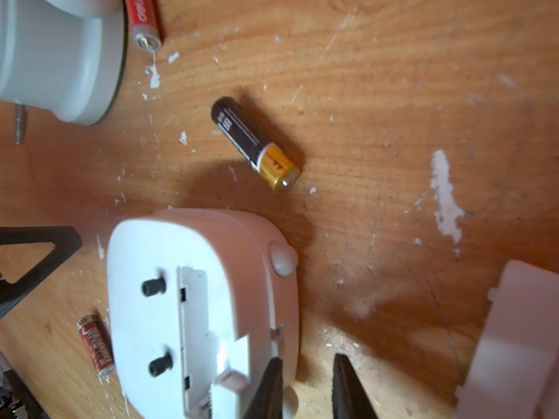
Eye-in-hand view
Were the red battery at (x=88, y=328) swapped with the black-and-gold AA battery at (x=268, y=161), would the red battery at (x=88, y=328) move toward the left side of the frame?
no
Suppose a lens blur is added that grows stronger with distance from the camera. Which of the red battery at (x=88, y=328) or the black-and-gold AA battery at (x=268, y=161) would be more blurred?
the red battery
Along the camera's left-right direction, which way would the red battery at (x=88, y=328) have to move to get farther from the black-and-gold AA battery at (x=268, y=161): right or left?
left
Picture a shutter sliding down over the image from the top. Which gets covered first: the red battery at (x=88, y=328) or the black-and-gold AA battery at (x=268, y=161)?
the black-and-gold AA battery
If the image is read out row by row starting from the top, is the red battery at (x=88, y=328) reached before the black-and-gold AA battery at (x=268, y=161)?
no
